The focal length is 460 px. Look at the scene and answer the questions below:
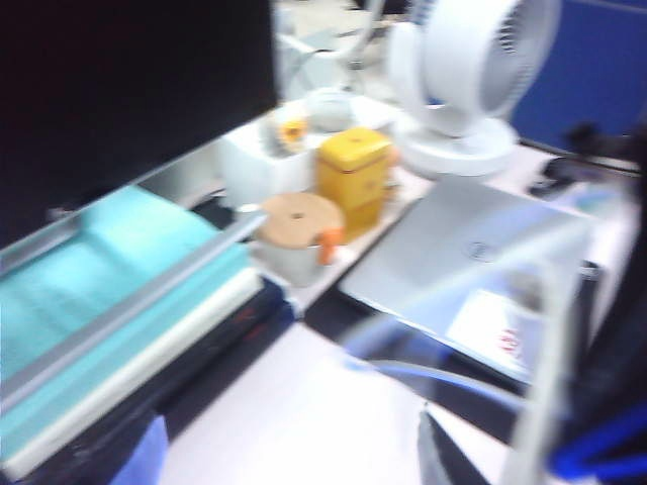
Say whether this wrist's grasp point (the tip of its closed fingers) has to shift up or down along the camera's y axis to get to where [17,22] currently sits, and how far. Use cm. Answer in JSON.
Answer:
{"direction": "up", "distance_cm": 17.1}

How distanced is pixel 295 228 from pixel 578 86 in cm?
214.9

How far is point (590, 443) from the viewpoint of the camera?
3.61 inches

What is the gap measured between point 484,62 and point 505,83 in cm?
9.9

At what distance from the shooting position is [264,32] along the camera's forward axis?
45.4 centimetres

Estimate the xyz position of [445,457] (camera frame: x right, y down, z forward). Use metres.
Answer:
(0.020, 0.038, 0.083)

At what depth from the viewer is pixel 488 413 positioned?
1.406ft

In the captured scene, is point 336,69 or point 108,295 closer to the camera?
point 108,295

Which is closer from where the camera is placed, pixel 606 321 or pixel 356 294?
pixel 606 321

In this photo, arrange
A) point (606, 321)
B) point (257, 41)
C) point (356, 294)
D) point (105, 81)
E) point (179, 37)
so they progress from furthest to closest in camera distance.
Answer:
point (356, 294)
point (257, 41)
point (179, 37)
point (105, 81)
point (606, 321)

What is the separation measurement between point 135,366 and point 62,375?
55mm

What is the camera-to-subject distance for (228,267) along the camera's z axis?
44.8 centimetres

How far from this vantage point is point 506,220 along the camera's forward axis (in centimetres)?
63.4

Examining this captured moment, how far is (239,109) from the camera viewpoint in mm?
466

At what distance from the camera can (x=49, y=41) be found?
0.967 ft

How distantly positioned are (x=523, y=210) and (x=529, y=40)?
0.254 meters

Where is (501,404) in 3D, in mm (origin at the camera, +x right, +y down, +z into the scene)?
(160, 152, 436)

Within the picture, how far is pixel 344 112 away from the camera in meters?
0.607

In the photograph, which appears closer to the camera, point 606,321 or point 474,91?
point 606,321

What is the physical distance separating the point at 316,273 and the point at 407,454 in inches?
8.68

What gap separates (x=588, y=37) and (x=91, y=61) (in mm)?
2281

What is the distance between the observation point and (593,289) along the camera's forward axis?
0.542m

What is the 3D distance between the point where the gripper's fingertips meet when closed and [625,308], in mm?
74

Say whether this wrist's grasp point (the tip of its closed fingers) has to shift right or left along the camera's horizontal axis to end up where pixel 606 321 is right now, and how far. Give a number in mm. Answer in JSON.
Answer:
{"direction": "right", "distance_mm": 67}

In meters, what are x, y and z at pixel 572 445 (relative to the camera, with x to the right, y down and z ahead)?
(0.048, 0.041, 0.093)

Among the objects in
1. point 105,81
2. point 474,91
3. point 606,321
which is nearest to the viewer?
point 606,321

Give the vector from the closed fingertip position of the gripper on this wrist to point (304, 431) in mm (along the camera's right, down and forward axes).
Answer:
(-15, 131, 318)
